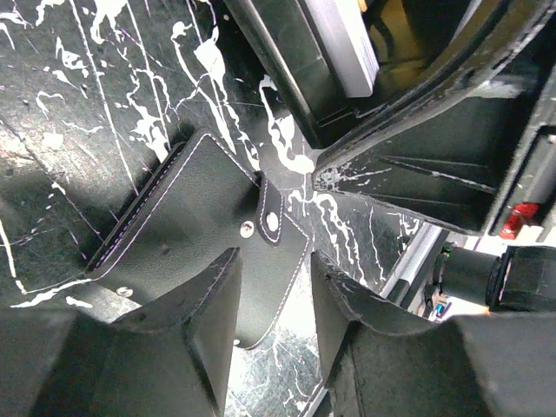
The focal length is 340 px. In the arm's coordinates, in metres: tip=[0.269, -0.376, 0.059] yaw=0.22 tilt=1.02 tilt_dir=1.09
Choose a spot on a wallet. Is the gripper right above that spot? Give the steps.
Wallet: pixel (201, 206)
Going straight down, the gripper lands at: (230, 243)
Error right in the picture ≈ -0.016 m
Error up in the picture ≈ 0.020 m
Picture right, in the arm's axes = (cos(yaw), sin(yaw)) = (cos(0.22), sin(0.22)) = (0.976, 0.218)
Picture up, in the arm's axes = (-sin(yaw), cos(yaw)) = (-0.218, 0.976)
Move = error right * picture right + error up * picture up = -0.016 * (0.976, 0.218) + 0.020 * (-0.218, 0.976) = (-0.020, 0.016) m
New position = tip + move = (0.269, -0.376) + (-0.020, 0.016) = (0.249, -0.360) m
Length of the move = sqrt((-0.020)^2 + 0.016^2) = 0.026 m
Lined up (within 0.02 m)? 0.026 >= 0.02, so no
